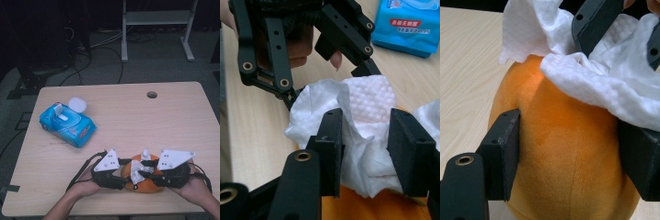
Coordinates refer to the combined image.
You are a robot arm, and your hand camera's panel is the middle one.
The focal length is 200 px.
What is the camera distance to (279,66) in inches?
5.02

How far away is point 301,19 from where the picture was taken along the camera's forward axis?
6.02 inches

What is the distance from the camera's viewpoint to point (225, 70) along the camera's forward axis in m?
0.284

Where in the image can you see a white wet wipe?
(368, 133)

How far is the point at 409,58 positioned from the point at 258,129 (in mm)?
270

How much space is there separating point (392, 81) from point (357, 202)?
7.42 inches

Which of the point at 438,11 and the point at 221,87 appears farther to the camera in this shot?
the point at 221,87

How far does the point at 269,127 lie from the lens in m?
0.235

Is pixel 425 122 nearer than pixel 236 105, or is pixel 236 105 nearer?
pixel 425 122

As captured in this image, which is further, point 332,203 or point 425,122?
point 332,203

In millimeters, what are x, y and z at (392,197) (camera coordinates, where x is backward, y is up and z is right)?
(-183, -82, 59)

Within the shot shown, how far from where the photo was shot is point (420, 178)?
6.8 cm

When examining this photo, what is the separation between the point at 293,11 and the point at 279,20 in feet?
0.047

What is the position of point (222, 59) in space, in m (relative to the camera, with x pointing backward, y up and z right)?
(-1.291, 0.311, -0.666)

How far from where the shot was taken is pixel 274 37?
132mm

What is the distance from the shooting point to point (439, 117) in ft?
0.277

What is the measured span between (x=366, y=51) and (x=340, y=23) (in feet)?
0.096

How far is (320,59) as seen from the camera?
12.47 inches
